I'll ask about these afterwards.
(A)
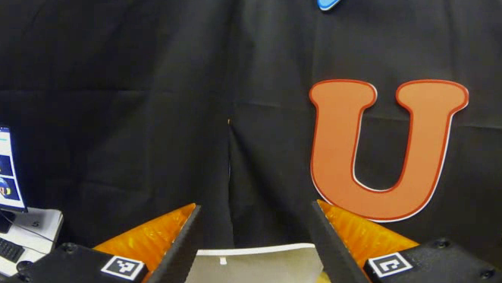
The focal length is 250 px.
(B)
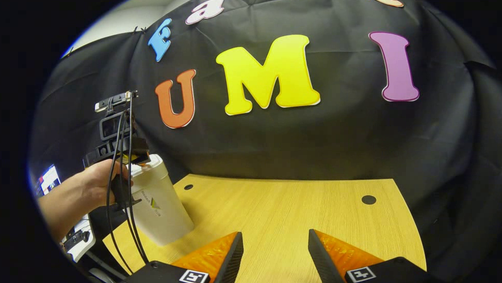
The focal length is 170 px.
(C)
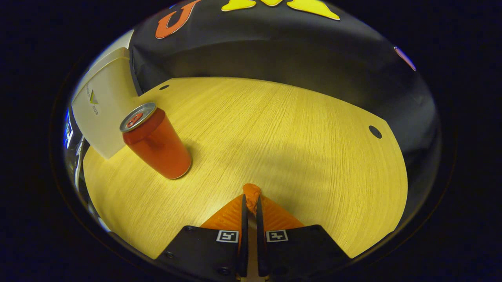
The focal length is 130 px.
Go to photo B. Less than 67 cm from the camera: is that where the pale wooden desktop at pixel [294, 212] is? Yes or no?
Yes.
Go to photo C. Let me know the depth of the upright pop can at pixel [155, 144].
It's roughly 10.1 cm from the lens.
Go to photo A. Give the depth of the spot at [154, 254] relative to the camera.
It's roughly 8.6 cm from the lens.
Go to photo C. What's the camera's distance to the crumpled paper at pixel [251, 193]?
Somewhere near 13.5 cm.
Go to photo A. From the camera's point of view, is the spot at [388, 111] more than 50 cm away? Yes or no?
No.
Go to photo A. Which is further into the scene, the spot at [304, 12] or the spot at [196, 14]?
The spot at [196, 14] sits farther back.
